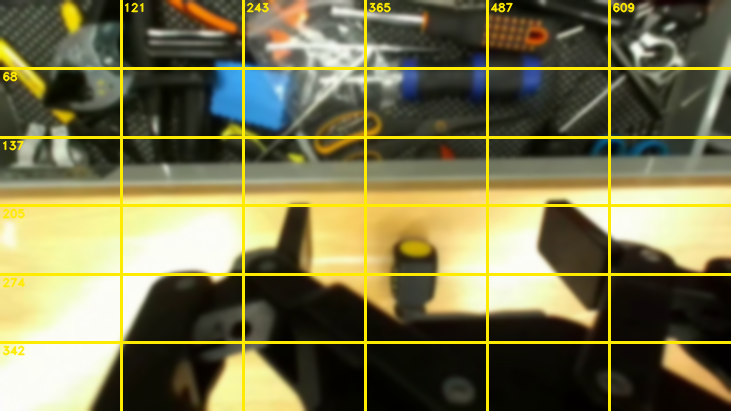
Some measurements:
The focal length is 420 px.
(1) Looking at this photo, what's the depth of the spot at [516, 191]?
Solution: 11.7 inches.
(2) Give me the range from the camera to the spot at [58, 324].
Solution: 12.9 inches.
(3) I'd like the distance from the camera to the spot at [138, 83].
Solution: 15.1 inches.
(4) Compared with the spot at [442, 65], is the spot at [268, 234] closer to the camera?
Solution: Yes.
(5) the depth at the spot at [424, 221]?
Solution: 12.1 inches.
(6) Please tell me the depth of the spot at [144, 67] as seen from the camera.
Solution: 15.3 inches.
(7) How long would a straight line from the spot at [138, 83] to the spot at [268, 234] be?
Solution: 8.2 inches.
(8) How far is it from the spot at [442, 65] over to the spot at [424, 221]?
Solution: 7.2 inches.
